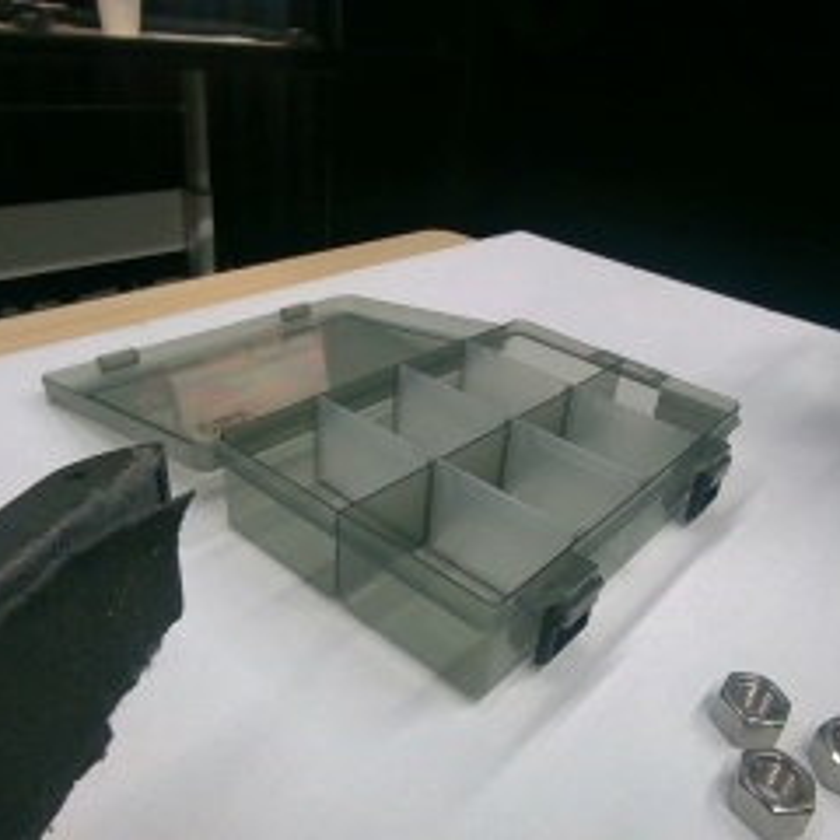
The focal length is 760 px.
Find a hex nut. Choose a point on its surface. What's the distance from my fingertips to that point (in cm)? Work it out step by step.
Where the fingertips would meet: at (544, 470), depth ≈ 11.4 cm
Hex nut: at (750, 708), depth ≈ 24.6 cm
Ahead = object depth − fingertip depth = 24.6 − 11.4 = 13.2 cm
Right of the fingertips ≈ 7.8 cm
Down from the fingertips ≈ 8.6 cm
Distance = √(ahead² + right² + down²) = √(13.2² + 7.8² + 8.6²) = 17.6 cm
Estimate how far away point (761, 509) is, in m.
0.36
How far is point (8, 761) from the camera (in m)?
0.06
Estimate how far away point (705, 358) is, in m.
0.51
